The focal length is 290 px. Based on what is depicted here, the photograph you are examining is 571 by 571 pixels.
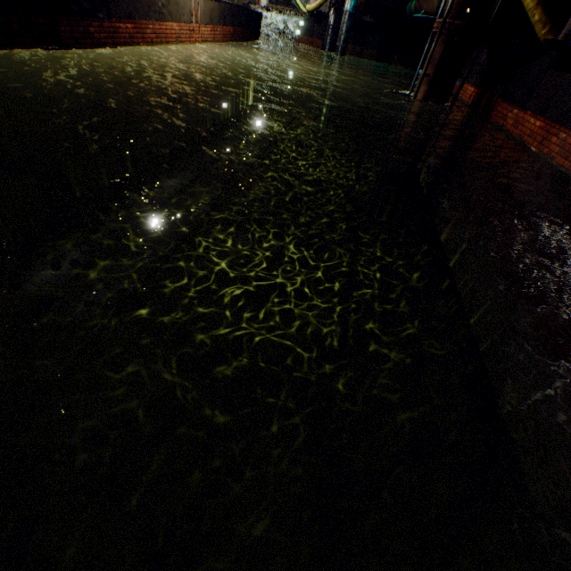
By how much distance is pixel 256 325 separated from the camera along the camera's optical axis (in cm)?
667

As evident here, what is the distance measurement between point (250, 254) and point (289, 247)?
1.29 m

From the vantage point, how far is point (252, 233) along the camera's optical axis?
9.21 m

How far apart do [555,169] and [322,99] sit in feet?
64.1

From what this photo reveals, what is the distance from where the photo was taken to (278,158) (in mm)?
14703

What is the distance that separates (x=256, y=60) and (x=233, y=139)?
669cm

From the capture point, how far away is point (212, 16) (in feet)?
35.9

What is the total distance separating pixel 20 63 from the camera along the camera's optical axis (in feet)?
17.7

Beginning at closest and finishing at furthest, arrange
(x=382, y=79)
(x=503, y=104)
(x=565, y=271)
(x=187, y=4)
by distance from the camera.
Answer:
(x=565, y=271) < (x=503, y=104) < (x=187, y=4) < (x=382, y=79)

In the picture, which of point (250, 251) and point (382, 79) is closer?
point (250, 251)

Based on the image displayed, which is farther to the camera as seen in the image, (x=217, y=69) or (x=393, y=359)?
(x=217, y=69)

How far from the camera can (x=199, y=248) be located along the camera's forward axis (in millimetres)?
8234

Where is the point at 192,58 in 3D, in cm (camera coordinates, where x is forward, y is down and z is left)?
(1047, -833, 342)

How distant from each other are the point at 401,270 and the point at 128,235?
762cm

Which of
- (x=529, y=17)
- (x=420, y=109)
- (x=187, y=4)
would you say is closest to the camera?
(x=420, y=109)

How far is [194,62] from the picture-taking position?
420 inches

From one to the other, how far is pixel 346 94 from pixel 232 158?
13571mm

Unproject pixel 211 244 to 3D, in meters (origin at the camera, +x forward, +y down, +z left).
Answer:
(8.53, -1.21, 2.23)

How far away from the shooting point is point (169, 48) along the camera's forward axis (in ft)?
27.6

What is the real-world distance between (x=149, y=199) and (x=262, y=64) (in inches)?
733

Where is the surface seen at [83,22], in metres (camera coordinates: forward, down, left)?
(6.19, -5.70, 4.38)

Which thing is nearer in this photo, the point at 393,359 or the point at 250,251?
the point at 393,359

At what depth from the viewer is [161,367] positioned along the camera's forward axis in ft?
18.0
